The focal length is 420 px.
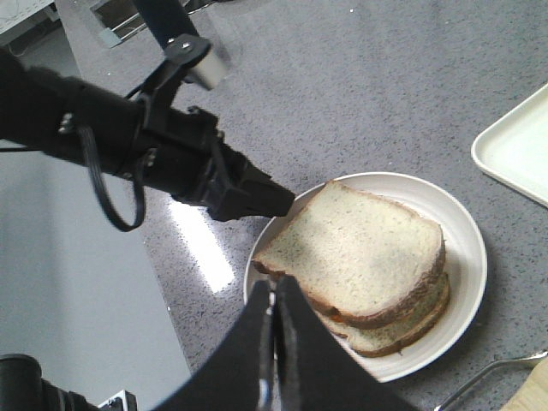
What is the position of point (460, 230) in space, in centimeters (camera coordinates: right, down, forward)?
(15.2, 2.8, 34.1)

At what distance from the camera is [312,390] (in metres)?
0.06

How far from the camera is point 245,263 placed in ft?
1.41

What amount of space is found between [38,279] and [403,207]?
217.4 cm

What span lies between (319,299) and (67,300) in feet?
6.17

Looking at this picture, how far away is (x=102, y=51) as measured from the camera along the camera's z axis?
1.14m

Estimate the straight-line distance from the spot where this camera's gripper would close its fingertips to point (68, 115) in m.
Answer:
0.21

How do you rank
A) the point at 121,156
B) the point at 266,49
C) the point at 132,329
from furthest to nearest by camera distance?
the point at 132,329 → the point at 266,49 → the point at 121,156

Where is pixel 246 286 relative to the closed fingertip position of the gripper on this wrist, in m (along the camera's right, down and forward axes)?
(-0.025, 0.048, 0.257)

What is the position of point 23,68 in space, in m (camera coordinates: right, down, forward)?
(-0.143, -0.074, 0.245)

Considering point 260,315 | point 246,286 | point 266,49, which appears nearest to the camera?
point 260,315

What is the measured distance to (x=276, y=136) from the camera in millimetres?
560

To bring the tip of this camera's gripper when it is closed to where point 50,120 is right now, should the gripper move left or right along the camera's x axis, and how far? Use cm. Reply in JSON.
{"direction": "left", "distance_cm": 13.7}

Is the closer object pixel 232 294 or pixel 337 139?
pixel 232 294

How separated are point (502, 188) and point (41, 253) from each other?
2342 millimetres

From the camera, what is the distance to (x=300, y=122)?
0.56 m

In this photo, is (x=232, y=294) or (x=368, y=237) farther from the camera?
(x=232, y=294)

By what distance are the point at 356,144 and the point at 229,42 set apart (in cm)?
46.7

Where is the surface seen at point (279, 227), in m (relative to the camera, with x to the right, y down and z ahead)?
(0.008, 0.031, 0.416)

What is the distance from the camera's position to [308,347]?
0.08 metres

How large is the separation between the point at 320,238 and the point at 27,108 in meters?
0.23

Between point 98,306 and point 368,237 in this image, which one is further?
point 98,306

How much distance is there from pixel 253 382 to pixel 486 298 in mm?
300

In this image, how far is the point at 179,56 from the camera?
291mm

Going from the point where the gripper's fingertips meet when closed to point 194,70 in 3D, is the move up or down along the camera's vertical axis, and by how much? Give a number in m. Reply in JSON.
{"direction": "up", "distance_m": 0.116}

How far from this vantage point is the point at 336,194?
376 millimetres

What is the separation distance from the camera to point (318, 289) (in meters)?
0.32
